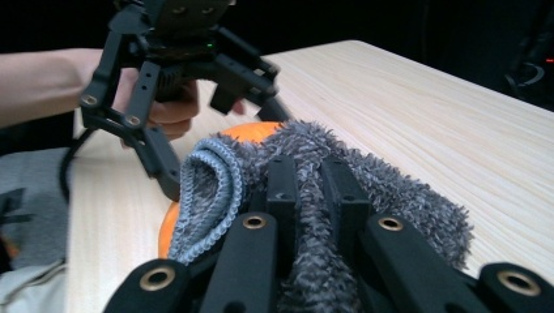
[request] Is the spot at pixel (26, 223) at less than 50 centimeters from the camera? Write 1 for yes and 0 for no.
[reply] 0
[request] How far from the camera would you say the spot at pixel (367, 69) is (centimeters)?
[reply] Around 53.9 centimeters.
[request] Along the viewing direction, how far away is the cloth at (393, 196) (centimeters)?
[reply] Around 9.4 centimeters.
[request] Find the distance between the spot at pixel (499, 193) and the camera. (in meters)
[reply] Around 0.277 meters.
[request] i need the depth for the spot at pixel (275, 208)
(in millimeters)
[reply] Around 73 millimeters.
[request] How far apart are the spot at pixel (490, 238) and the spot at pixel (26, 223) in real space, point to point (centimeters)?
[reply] Around 150.7 centimeters.
